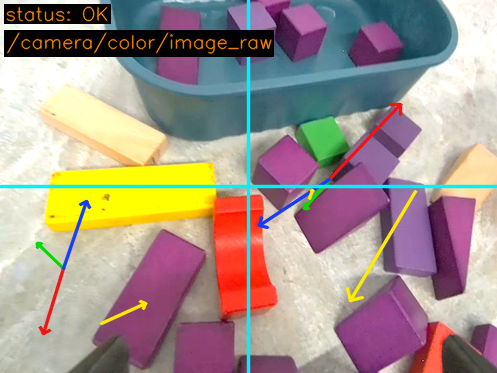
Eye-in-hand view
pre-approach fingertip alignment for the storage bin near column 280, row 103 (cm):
0.4 to the left; 2.6 up
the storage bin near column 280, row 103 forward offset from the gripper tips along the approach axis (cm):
13.5
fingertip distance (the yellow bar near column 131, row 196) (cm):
13.0
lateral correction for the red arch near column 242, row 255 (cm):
2.5 to the left
